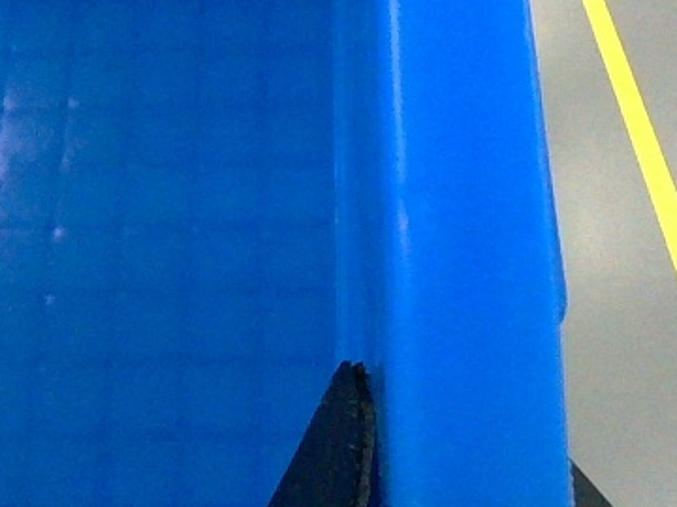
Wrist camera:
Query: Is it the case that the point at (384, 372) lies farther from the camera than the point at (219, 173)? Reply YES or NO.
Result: NO
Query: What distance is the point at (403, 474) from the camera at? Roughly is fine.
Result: 3in
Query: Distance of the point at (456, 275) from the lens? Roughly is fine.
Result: 3in
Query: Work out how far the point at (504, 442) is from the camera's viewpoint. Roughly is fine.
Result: 3in
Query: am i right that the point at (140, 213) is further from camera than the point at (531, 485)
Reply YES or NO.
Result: YES
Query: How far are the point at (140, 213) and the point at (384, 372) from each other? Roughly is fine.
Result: 7in
